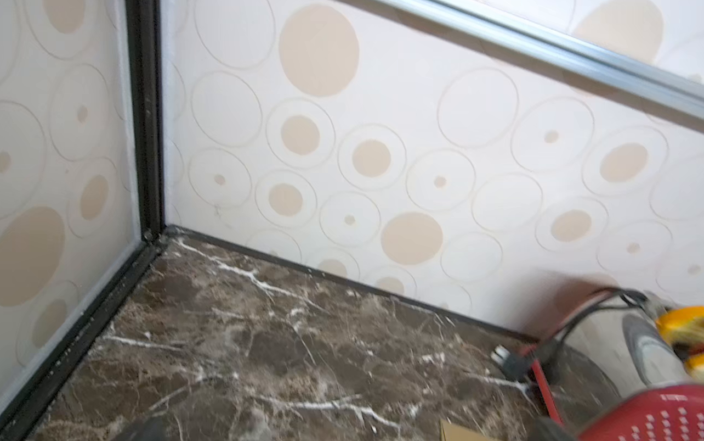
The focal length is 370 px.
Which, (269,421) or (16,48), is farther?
(269,421)

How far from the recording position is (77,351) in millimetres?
431

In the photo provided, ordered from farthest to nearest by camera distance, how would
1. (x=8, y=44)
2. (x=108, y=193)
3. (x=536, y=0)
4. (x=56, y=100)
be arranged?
(x=108, y=193), (x=536, y=0), (x=56, y=100), (x=8, y=44)

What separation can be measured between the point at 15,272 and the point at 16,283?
13 millimetres

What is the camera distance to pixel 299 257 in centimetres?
67.0

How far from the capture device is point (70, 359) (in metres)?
0.422

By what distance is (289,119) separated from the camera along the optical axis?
0.534m

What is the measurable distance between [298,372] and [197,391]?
0.419 feet

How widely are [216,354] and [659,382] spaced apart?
0.532 meters

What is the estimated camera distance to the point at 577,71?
440 millimetres

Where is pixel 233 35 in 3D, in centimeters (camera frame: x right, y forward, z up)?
(-15.4, 47.5, 22.2)

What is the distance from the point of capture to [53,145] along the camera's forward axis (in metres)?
0.382

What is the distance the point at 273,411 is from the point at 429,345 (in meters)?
0.271

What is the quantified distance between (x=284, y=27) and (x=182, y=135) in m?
0.222

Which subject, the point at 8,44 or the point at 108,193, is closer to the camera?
the point at 8,44

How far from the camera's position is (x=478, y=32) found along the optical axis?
427 millimetres

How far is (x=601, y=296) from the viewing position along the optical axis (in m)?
0.527

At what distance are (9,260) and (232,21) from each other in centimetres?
35.2

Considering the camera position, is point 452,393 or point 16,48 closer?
point 16,48

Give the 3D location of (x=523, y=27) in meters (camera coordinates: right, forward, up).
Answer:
(0.191, 0.424, 0.202)

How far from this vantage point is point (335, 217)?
24.39 inches

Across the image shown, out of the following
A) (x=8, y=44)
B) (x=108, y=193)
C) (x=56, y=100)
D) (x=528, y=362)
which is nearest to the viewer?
(x=8, y=44)

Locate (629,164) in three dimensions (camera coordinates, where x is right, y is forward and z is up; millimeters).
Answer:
(389, 531, 73)
